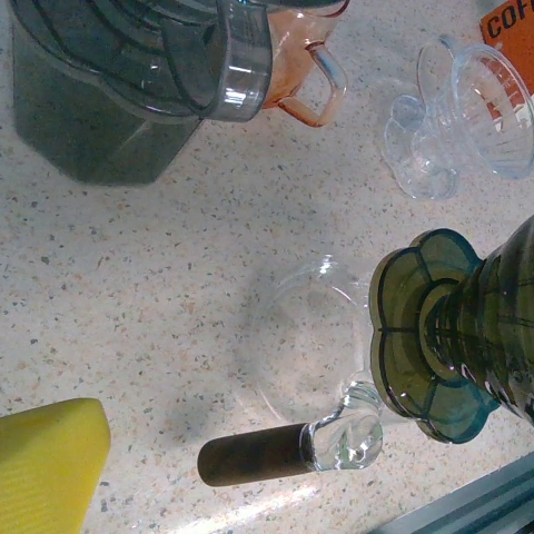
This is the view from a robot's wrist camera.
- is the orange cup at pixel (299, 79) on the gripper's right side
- No
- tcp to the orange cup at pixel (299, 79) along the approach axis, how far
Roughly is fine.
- 0.23 meters
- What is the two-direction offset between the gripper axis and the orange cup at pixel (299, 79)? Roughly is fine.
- Left 0.02 meters, then up 0.05 meters
